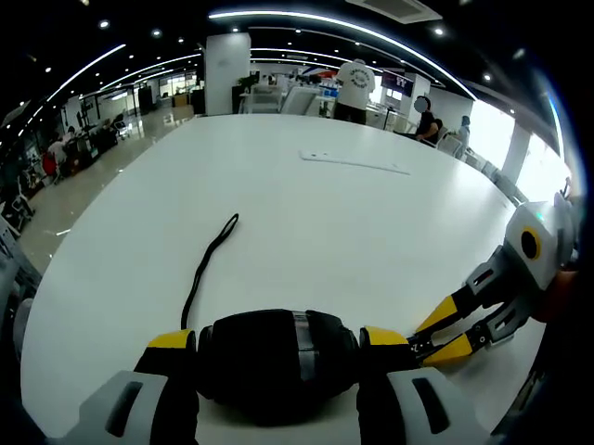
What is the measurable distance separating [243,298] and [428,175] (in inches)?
23.13

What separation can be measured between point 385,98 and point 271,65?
3400mm

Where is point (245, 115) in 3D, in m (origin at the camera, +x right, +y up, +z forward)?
(-0.184, 0.533, 0.756)

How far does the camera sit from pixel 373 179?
0.367m

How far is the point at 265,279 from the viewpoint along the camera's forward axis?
0.607 feet

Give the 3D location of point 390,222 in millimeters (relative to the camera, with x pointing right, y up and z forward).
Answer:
(156, 19, 267)

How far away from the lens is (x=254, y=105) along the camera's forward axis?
2384 mm

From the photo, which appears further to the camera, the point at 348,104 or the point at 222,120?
the point at 348,104

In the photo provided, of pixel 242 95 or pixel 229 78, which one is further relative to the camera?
pixel 229 78

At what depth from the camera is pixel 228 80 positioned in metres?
3.852

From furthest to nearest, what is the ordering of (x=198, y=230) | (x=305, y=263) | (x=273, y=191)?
(x=273, y=191)
(x=198, y=230)
(x=305, y=263)

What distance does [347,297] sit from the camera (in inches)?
6.92

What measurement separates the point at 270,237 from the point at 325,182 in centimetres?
16.7

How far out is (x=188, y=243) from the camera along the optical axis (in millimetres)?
209

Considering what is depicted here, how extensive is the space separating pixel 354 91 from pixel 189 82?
4547mm

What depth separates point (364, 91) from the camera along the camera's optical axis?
6.291 feet

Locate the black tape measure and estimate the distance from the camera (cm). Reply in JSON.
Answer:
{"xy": [277, 357], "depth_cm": 6.2}

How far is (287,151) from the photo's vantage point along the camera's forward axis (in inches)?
16.71
